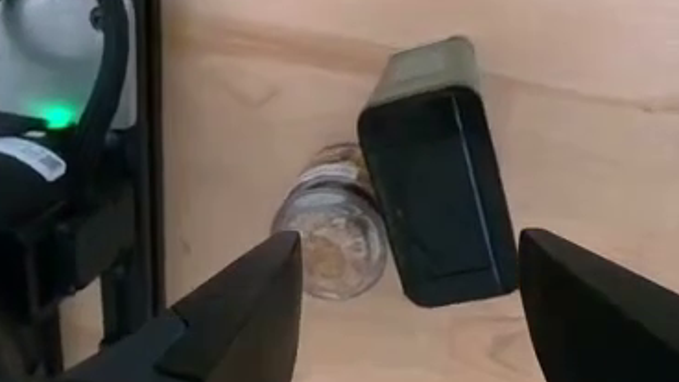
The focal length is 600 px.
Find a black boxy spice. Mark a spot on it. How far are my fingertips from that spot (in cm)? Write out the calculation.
Where the fingertips would meet: pixel (401, 259), depth ≈ 11.0 cm
Black boxy spice: pixel (438, 172), depth ≈ 14.8 cm
Forward = object depth − fingertip depth = 14.8 − 11.0 = 3.8 cm
Right of the fingertips ≈ 1.3 cm
Down from the fingertips ≈ -1.5 cm
Straight-line distance = √(forward² + right² + down²) = √(3.8² + 1.3² + (-1.5)²) = 4.3 cm
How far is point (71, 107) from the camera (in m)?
0.221
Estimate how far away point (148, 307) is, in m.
0.261
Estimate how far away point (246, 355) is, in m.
0.075
